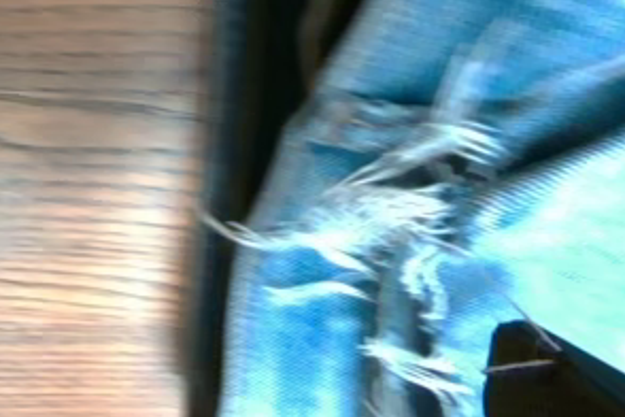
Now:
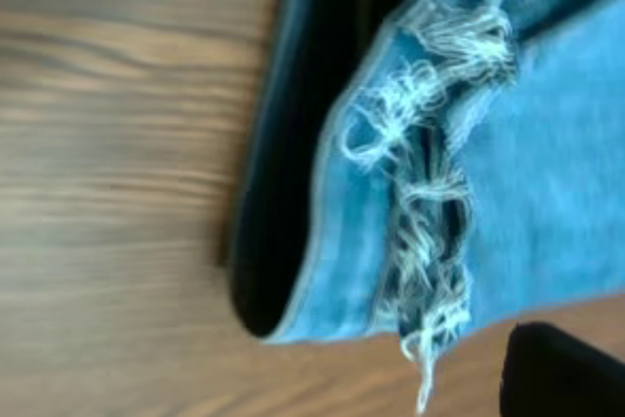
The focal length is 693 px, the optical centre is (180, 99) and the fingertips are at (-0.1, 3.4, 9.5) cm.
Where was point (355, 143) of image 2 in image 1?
[288, 281]
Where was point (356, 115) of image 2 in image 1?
[279, 250]
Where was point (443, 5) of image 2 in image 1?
[365, 112]
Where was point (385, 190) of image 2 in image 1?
[353, 335]
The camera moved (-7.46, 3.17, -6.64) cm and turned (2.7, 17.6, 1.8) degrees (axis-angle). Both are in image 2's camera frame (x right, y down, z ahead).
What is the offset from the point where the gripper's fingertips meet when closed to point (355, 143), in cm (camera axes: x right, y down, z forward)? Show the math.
Match in image 1: (288, 281)
Lens distortion: small
With the camera's turn undone = (288, 281) rotated by (-2.7, -17.6, -1.8) degrees = (80, 316)
Disparity in x = 80 - 355 = -275 px
Pixels from centre = 80 - 180 = -100 px
Depth = (focal length · move right - pixels from centre · move ahead) / disparity = (693 · (-7.46) - (-100) · (-6.64)) / (-275) = (-5169.78 - 664) / (-275) = -5833.78 / (-275) = 21.2 cm
Right of the camera = (x - centre x) · depth / focal length = (355 - 180) · 21.2 / 693 = 5.4 cm
Down from the camera = (y - centre y) · depth / focal length = (143 - 99) · 21.2 / 693 = 1.3 cm
From the fingertips = (right, down, depth) - fingertips = (5.4, 1.3, 21.2) - (-0.1, 3.4, 9.5) = (5.5, -2.1, 11.7) cm
If I closed now, would that point be between the fingertips? no
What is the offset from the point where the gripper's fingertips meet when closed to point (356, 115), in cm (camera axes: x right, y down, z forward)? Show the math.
Match in image 1: (279, 250)
Lens distortion: small
With the camera's turn undone = (279, 250) rotated by (-2.7, -17.6, -1.8) degrees = (70, 285)
Disparity in x = 70 - 356 = -286 px
Pixels from centre = 70 - 180 = -110 px
Depth = (focal length · move right - pixels from centre · move ahead) / disparity = (693 · (-7.46) - (-110) · (-6.64)) / (-286) = (-5169.78 - 730.4) / (-286) = -5900.18 / (-286) = 20.6 cm
Right of the camera = (x - centre x) · depth / focal length = (356 - 180) · 20.6 / 693 = 5.2 cm
Down from the camera = (y - centre y) · depth / focal length = (115 - 99) · 20.6 / 693 = 0.5 cm
From the fingertips = (right, down, depth) - fingertips = (5.2, 0.5, 20.6) - (-0.1, 3.4, 9.5) = (5.3, -2.9, 11.1) cm
If I closed now, would that point be between the fingertips? no
